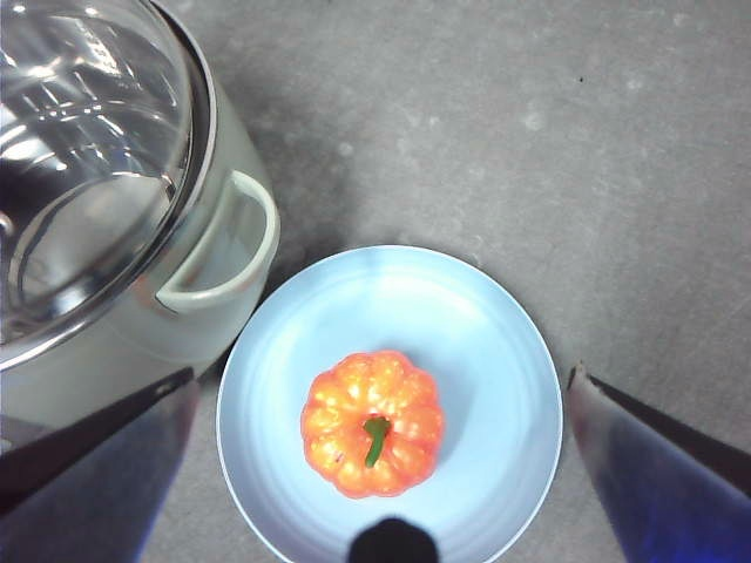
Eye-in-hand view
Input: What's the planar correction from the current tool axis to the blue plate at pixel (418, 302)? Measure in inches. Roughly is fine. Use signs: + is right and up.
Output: 1, -3
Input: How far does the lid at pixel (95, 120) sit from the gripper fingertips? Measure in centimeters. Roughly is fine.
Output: 32
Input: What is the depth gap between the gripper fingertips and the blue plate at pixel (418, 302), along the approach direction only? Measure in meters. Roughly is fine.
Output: 0.21
